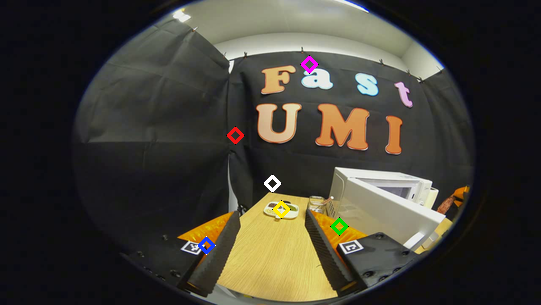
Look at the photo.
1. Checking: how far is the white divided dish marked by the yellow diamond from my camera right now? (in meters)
0.596m
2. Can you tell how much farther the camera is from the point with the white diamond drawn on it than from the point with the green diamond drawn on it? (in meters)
0.900m
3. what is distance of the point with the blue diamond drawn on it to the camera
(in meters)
0.073m
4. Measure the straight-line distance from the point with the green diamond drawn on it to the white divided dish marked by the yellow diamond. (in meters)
0.543m
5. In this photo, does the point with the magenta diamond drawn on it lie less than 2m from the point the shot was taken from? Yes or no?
yes
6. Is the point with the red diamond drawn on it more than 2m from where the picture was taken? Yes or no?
no
